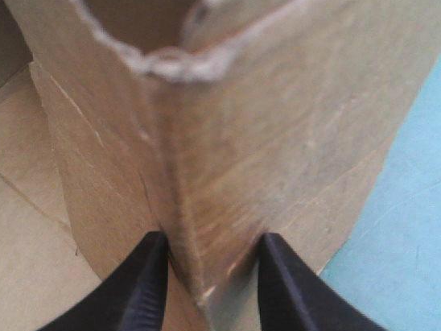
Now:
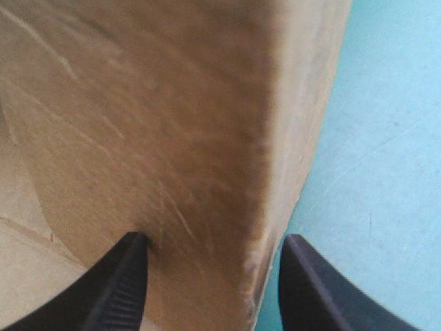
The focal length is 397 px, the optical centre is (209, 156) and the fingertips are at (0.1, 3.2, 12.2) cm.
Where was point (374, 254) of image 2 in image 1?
[418, 285]
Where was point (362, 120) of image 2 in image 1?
[417, 159]
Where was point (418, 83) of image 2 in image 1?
out of view
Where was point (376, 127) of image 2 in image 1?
[430, 167]
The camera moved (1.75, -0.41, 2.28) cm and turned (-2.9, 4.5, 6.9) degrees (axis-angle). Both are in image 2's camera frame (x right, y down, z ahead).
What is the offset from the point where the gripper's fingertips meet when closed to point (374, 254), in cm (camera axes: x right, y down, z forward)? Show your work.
In image 1: (418, 285)
Lens distortion: small
Corrected for the turn = (418, 285) rotated by (2.9, -4.5, -6.9) degrees = (389, 236)
Disparity in y = 236 - 254 = -18 px
Pixels from centre = 236 - 156 = 80 px
Depth = (focal length * move down - pixels from centre * move ahead) / disparity = (397 * (-0.41) - 80 * 2.28) / (-18) = (-162.77 - 182.4) / (-18) = -345.17 / (-18) = 19.2 cm
Right of the camera = (x - centre x) * depth / focal length = (374 - 209) * 19.2 / 397 = 8.0 cm
Down from the camera = (y - centre y) * depth / focal length = (254 - 156) * 19.2 / 397 = 4.7 cm
Offset = (right, down, depth) - fingertips = (8.0, 4.7, 19.2) - (0.1, 3.2, 12.2) = (7.9, 1.5, 7.0) cm
Between the fingers? no
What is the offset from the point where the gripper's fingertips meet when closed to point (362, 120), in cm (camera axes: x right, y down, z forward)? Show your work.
In image 1: (417, 159)
Lens distortion: small
Corrected for the turn = (417, 159) rotated by (2.9, -4.5, -6.9) degrees = (377, 117)
Disparity in x = 377 - 362 = 15 px
Pixels from centre = 377 - 209 = 168 px
Depth = (focal length * move right - pixels from centre * move ahead) / disparity = (397 * 1.75 - 168 * 2.28) / 15 = (694.75 - 383.04) / 15 = 311.71 / 15 = 20.8 cm
Right of the camera = (x - centre x) * depth / focal length = (362 - 209) * 20.8 / 397 = 8.0 cm
Down from the camera = (y - centre y) * depth / focal length = (120 - 156) * 20.8 / 397 = -1.9 cm
Offset = (right, down, depth) - fingertips = (8.0, -1.9, 20.8) - (0.1, 3.2, 12.2) = (7.9, -5.1, 8.6) cm
Between the fingers? no
